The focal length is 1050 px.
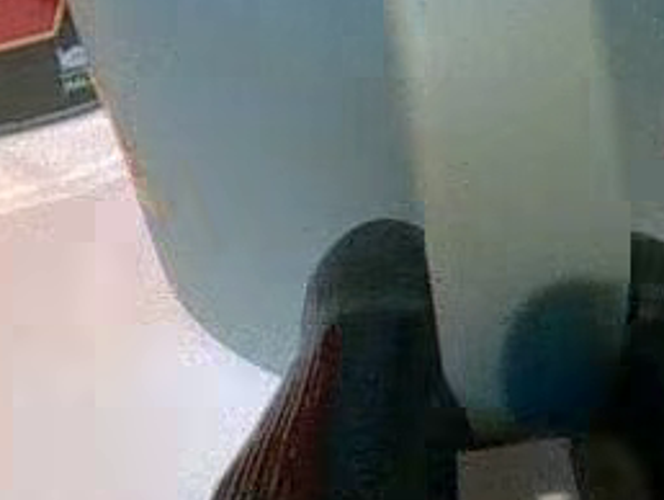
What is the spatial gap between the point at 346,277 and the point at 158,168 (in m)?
0.053

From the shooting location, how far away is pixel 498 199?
0.065m

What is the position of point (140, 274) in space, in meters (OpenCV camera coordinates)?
(-0.027, 0.003, 0.150)

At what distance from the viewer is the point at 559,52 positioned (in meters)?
0.064

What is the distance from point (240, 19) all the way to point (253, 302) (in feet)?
0.139

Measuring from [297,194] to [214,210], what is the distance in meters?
0.015

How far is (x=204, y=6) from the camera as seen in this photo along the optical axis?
0.104 metres

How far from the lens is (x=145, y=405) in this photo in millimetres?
131

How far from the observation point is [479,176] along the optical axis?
0.065 meters

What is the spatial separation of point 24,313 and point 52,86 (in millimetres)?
51

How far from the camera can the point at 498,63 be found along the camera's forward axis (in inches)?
2.51

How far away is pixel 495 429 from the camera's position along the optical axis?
0.243ft

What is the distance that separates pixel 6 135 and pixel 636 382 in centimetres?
14.2

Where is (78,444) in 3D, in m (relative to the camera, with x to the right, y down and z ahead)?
(-0.030, 0.023, 0.127)

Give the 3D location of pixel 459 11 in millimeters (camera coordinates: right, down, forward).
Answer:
(8, -15, 65)

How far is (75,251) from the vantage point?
0.513ft

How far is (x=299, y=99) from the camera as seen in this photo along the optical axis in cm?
10.5
